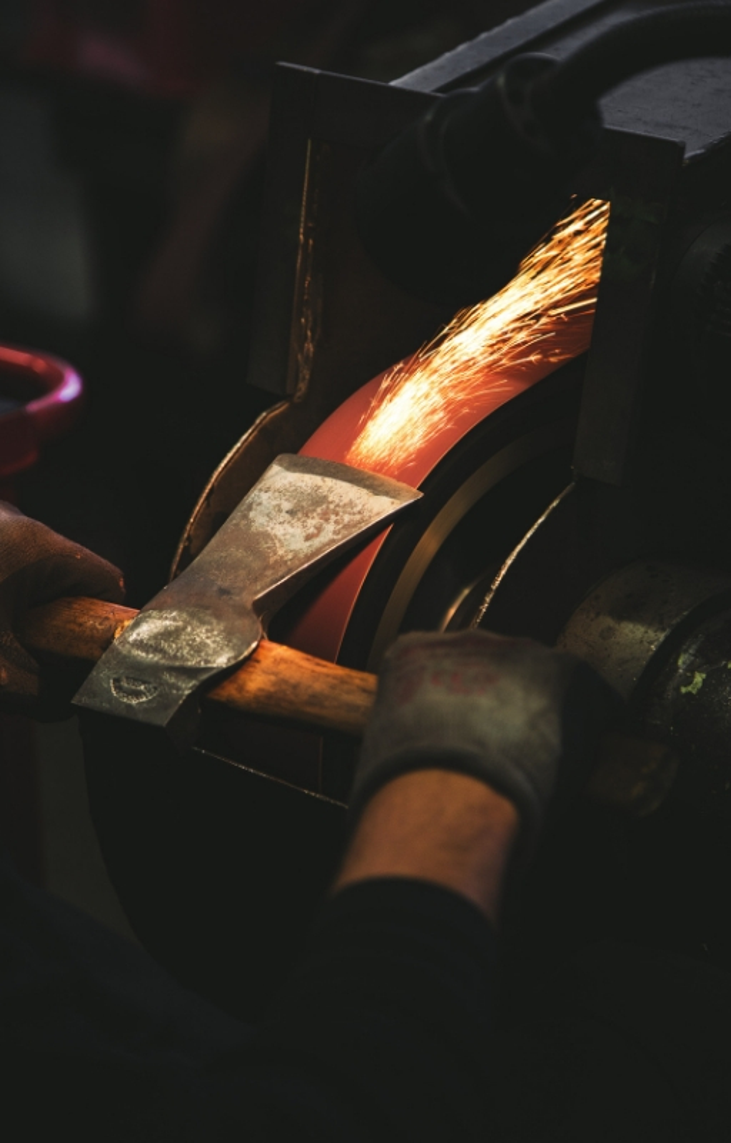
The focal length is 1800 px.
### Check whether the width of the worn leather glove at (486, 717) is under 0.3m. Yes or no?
Yes

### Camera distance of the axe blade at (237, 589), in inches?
41.5in.

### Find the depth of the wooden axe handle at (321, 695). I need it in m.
Somewhere near 0.963m.

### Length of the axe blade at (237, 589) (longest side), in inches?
About 8.2in, I think.

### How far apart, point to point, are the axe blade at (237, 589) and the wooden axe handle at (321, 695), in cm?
They're about 11.8cm apart.

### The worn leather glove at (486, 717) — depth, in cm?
Roughly 87.6cm.

